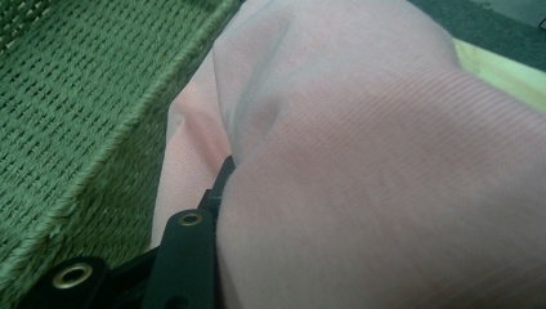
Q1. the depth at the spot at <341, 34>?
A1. 7.9 centimeters

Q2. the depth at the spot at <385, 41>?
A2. 7.2 centimeters

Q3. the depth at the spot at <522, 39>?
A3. 103.1 centimeters

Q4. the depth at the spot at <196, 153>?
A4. 11.5 centimeters

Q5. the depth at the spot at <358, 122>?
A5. 6.3 centimeters

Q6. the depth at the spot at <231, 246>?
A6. 7.1 centimeters

